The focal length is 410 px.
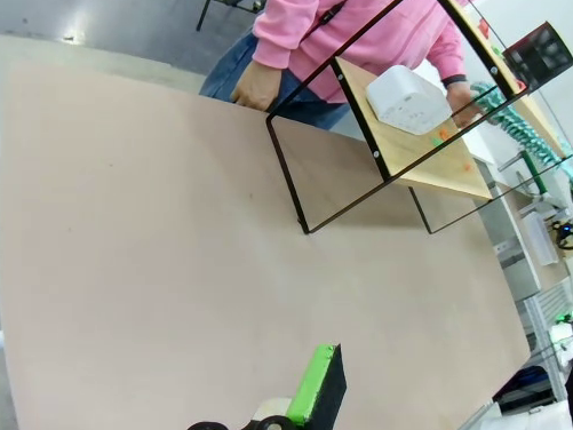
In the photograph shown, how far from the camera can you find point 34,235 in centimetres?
36.5

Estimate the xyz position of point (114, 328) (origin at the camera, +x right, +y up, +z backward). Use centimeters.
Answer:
(-17.8, -11.5, -39.0)

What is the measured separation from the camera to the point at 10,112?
0.403m

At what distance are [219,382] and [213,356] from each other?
0.113ft

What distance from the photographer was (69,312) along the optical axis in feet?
1.164

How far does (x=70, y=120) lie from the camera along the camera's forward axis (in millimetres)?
480

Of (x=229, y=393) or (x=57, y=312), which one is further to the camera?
(x=229, y=393)

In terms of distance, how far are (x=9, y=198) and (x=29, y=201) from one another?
0.077 ft

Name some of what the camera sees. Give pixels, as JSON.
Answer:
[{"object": "shelf", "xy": [405, 144]}]

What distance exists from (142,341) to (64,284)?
0.342 feet

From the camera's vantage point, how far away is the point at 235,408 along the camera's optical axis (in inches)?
18.10

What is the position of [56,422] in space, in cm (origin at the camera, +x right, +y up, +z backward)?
(-19.8, -17.3, -28.3)

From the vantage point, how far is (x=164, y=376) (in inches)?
15.97

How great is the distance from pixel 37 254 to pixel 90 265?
0.064m

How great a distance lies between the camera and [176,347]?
0.443 meters

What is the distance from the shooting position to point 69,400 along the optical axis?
0.999ft
